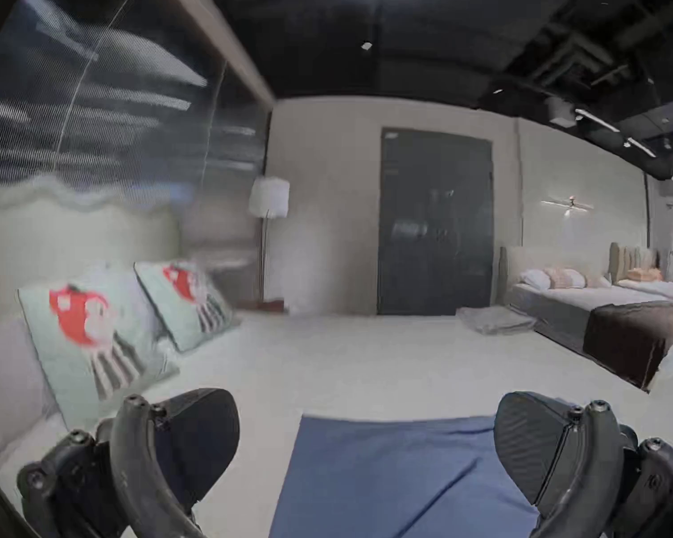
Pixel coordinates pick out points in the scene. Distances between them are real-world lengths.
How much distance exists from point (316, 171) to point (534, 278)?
2.785m

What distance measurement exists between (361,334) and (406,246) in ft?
6.478

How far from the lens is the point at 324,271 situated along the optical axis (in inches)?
114.88

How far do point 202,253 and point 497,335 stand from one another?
196.2 centimetres

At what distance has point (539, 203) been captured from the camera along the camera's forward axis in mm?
2538

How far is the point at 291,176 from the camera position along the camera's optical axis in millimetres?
2868

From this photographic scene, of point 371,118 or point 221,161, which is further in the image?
point 371,118

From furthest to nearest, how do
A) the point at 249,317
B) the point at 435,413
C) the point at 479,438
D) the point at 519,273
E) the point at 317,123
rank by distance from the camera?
the point at 317,123
the point at 519,273
the point at 249,317
the point at 435,413
the point at 479,438

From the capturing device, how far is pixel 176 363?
0.713 meters

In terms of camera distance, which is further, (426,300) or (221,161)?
(426,300)

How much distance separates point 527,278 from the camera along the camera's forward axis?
2310mm

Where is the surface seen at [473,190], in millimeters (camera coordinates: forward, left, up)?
(2664, -1629, 965)

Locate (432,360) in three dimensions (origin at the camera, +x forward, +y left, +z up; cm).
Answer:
(76.1, -31.4, -30.7)

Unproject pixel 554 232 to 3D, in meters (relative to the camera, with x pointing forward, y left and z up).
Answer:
(2.541, -2.916, 0.526)

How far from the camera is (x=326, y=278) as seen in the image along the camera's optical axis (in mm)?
2923

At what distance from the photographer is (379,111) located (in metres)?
2.691

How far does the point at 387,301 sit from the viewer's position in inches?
113.54

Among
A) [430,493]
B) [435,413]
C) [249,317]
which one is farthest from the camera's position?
[249,317]

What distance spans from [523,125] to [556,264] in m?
1.968

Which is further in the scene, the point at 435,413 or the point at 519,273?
the point at 519,273

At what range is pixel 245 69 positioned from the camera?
1.924 meters

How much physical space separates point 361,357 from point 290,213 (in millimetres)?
2367

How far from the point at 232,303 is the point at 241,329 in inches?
49.02
